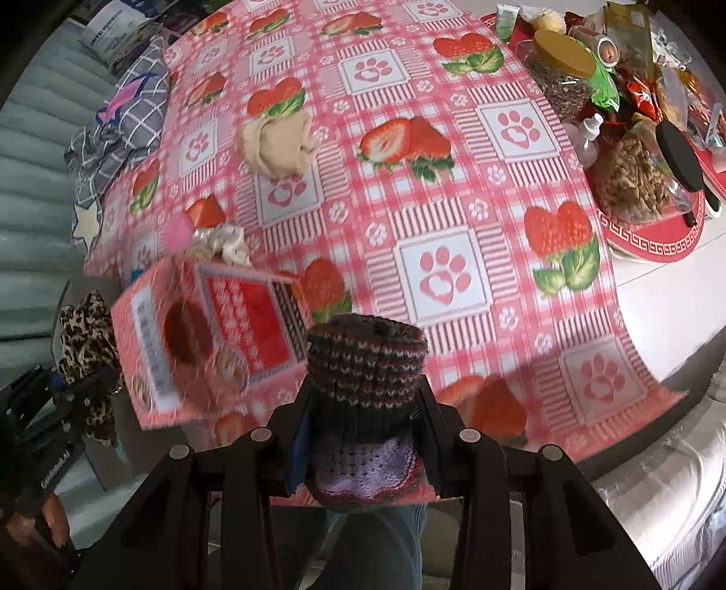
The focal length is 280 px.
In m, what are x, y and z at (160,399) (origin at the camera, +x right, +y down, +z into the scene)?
(-0.102, 0.045, 0.106)

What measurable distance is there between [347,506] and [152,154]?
51.6 cm

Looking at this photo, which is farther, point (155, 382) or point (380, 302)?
point (380, 302)

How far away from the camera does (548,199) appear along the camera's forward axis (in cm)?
20.3

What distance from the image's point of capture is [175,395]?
0.341ft

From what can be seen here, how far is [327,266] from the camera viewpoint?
246 millimetres

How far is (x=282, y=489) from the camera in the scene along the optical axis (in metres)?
0.06

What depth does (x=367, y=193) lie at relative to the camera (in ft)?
0.78

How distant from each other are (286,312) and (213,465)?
14.5 cm

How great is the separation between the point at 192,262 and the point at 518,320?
23.7cm

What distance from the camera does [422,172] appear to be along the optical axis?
0.23 m

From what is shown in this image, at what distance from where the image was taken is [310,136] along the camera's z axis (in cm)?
24.7

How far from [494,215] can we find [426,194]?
6.3cm

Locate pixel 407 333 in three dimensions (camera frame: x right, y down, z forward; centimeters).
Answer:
(1.4, 0.8, 9.3)

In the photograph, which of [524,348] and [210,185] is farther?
[210,185]

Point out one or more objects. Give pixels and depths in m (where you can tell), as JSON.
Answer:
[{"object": "leopard scrunchie", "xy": [86, 336]}, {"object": "box", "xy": [204, 336], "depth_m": 0.111}, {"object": "knitted tube", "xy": [365, 390], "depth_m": 0.084}]

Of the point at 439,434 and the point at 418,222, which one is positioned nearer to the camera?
the point at 439,434

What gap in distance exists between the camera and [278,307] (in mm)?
193
